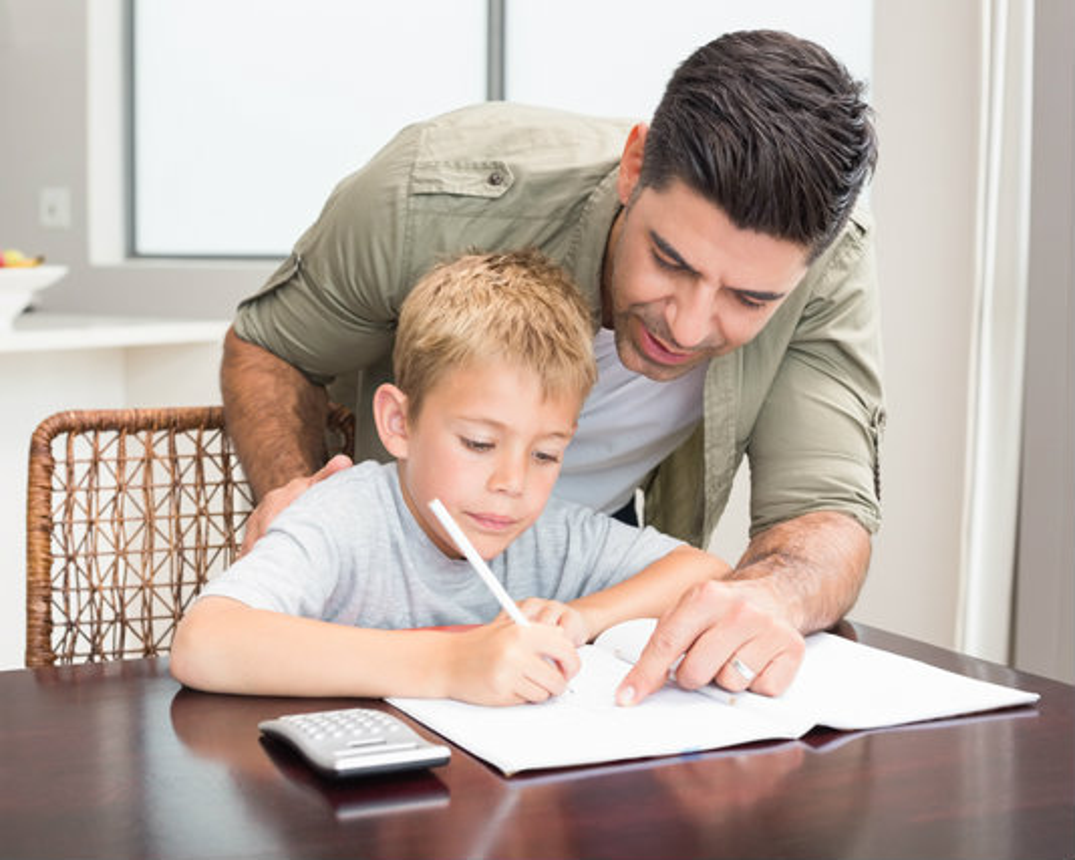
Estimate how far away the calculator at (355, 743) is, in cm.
92.5
